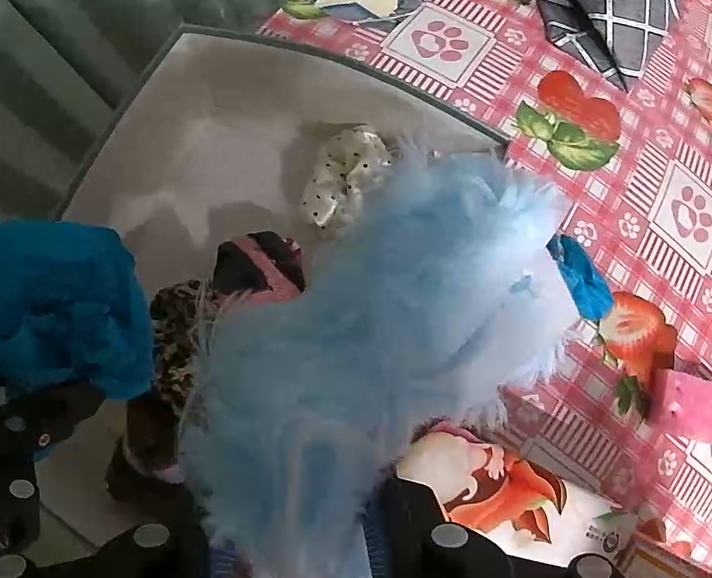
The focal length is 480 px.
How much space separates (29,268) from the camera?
0.412ft

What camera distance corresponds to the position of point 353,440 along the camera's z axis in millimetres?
91

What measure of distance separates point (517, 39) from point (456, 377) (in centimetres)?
35.8

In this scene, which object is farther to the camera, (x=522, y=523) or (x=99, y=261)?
(x=522, y=523)

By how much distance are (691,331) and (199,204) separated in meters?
0.38

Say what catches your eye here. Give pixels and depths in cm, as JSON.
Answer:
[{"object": "blue scrunchie", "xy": [585, 273], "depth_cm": 26.3}]

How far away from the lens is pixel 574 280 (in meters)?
0.25

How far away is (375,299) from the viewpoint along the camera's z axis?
3.90 inches

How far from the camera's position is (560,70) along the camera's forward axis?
1.117ft

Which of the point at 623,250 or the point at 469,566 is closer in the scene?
the point at 469,566

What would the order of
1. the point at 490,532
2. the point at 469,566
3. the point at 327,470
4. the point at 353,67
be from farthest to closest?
the point at 353,67 → the point at 490,532 → the point at 327,470 → the point at 469,566

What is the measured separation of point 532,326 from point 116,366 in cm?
12.8

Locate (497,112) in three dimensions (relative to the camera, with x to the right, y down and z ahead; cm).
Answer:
(10.8, -13.2, 33.2)

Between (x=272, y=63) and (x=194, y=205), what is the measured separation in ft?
0.39

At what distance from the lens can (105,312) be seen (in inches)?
5.40

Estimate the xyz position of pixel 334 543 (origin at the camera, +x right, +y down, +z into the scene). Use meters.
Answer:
(-0.003, 0.051, 0.087)

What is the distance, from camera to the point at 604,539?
0.704ft

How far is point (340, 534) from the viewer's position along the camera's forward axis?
0.09 m
